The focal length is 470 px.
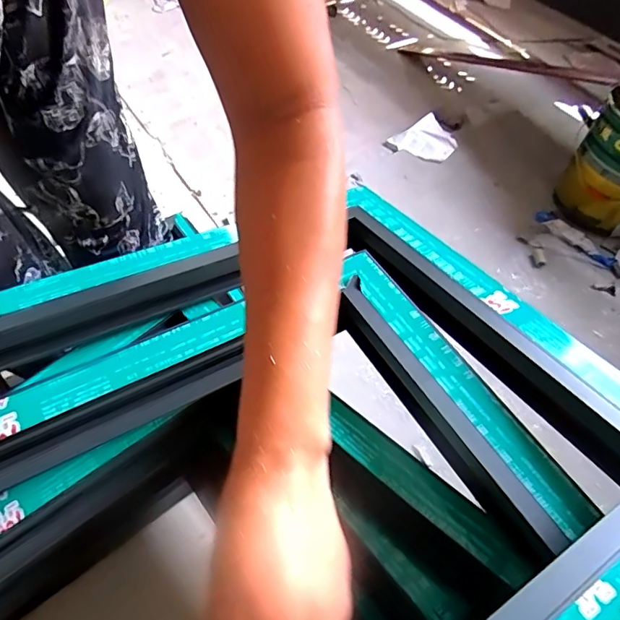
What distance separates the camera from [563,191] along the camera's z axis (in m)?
1.511

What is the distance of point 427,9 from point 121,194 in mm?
2297

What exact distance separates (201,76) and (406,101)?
775 millimetres

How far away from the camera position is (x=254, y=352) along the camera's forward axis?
0.906 ft

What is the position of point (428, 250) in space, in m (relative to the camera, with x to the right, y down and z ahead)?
(0.158, -0.079, 0.628)

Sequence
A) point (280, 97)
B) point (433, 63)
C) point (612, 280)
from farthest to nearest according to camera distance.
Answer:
point (433, 63)
point (612, 280)
point (280, 97)

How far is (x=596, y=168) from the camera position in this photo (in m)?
1.325

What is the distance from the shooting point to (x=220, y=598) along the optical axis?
219 mm

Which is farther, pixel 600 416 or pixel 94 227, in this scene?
pixel 94 227

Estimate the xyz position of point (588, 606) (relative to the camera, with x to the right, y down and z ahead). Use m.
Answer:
(0.189, 0.201, 0.321)

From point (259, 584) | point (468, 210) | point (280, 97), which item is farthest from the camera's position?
point (468, 210)

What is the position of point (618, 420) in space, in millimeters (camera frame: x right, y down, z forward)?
(284, 101, 436)

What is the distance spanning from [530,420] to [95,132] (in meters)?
0.607

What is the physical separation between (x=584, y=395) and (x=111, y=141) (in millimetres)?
620

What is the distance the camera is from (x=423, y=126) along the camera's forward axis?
1.625 m

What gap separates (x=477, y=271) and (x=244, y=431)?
1.387 feet

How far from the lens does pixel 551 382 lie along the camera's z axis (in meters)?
0.475

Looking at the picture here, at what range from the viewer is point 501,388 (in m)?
0.536

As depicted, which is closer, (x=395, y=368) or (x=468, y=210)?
(x=395, y=368)

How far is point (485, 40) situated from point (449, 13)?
29.5 cm

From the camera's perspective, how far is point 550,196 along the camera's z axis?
5.006ft

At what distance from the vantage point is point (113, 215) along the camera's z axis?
0.677 m

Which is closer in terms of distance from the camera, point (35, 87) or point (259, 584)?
point (259, 584)
